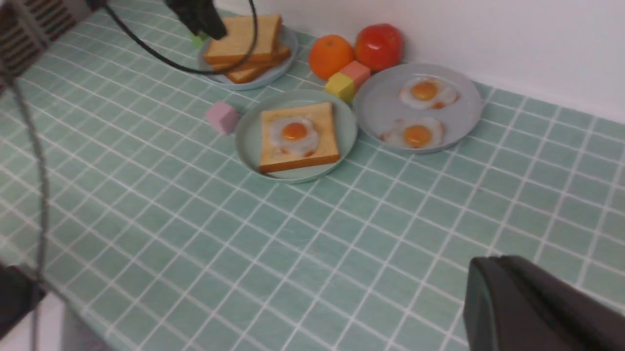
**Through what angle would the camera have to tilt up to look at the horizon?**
50 deg

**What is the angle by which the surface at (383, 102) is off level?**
3 deg

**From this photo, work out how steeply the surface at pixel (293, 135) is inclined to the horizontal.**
10 deg

